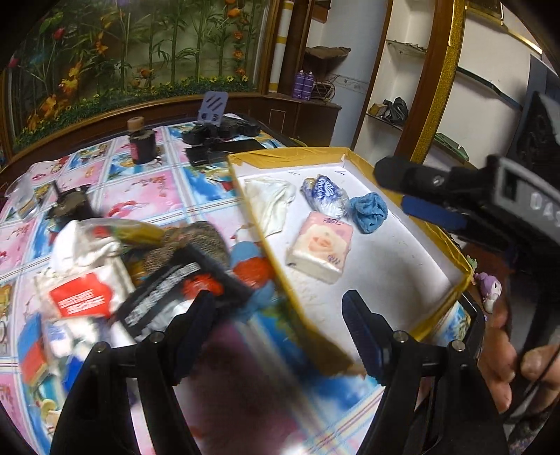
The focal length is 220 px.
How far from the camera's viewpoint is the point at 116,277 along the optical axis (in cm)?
13.7

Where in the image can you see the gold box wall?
(280, 259)

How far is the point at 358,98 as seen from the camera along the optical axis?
1.291 m

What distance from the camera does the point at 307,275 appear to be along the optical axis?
0.220 metres

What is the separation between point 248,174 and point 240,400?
0.309m

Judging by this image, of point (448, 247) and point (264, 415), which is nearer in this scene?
point (264, 415)

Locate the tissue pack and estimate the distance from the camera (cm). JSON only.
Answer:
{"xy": [320, 247], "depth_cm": 21.6}

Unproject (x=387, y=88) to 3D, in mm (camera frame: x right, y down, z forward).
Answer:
(683, -921, 986)

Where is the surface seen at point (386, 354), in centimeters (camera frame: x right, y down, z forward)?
(4.0, 4.4, 6.3)

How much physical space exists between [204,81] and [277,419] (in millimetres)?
1527

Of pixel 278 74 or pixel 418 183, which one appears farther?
pixel 278 74

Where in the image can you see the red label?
[78,298]

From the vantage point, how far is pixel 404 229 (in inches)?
11.54

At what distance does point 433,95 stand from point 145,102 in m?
1.637

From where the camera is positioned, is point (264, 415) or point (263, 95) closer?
point (264, 415)

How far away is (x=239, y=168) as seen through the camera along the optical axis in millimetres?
328

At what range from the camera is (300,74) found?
1.180 m

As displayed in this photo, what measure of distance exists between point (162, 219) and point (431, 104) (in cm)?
133.1

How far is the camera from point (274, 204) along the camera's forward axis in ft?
0.886

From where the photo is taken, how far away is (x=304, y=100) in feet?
4.267
